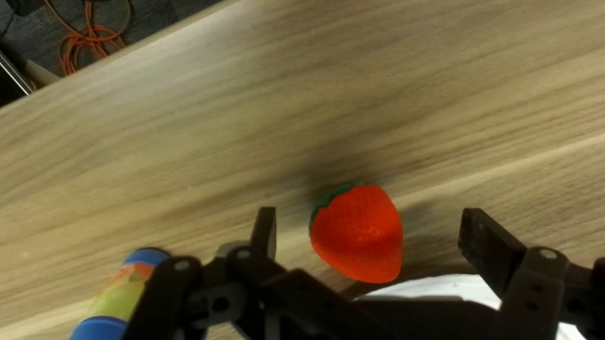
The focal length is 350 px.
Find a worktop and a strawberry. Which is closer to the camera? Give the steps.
Worktop: at (189, 141), depth ~ 17.8 cm
Strawberry: at (359, 234), depth ~ 15.3 cm
Comparison: 15.3 < 17.8
Answer: strawberry
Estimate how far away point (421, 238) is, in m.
0.203
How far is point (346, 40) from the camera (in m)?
0.157
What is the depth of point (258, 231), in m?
0.132
